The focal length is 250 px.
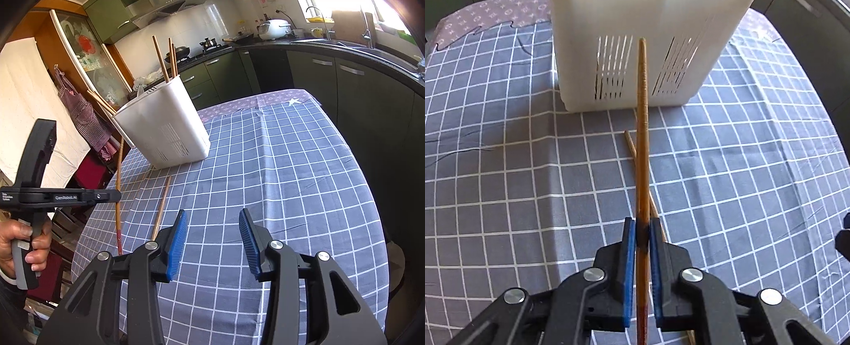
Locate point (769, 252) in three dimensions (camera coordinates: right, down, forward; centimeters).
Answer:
(13.1, 8.0, 21.8)

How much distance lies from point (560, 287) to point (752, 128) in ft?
0.880

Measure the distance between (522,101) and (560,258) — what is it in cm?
15.9

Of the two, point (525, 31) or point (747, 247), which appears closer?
point (747, 247)

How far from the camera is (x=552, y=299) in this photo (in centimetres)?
6.8

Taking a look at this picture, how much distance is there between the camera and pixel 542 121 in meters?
0.229

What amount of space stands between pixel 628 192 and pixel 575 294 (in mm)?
149

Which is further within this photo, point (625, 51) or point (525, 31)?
point (525, 31)

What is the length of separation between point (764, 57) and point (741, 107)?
13.6cm

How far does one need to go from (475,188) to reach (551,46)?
18.8cm

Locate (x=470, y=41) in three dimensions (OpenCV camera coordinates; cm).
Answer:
(-23.0, -17.7, 25.5)

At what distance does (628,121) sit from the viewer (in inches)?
9.62

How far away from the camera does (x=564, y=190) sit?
20.9cm

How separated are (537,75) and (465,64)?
107 millimetres

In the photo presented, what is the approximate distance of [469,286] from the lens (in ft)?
0.532

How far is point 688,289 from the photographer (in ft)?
0.248

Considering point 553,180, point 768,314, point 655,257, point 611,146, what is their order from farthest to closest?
point 611,146
point 553,180
point 655,257
point 768,314

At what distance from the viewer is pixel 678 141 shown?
0.245 metres

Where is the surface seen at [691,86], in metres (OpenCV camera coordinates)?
(0.052, -0.083, 0.230)

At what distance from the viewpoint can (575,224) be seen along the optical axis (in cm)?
20.0

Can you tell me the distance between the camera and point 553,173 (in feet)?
0.697

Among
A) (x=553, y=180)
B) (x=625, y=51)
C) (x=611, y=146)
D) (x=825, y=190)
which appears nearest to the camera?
(x=625, y=51)

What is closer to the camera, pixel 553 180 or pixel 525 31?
pixel 553 180
